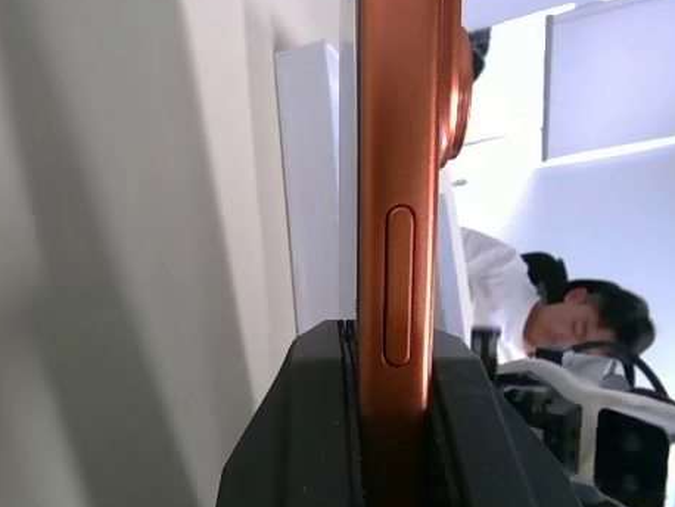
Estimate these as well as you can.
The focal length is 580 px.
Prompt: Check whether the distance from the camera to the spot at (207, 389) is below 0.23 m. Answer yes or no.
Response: Yes.

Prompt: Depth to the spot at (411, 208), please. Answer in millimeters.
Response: Roughly 68 mm.

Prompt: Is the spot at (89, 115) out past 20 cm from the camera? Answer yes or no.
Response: No.

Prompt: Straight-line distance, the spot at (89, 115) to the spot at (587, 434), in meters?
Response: Roughly 0.249 m.

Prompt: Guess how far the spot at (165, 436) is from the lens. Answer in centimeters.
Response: Roughly 13.3 cm.

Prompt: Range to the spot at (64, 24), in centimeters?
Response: Roughly 12.9 cm.

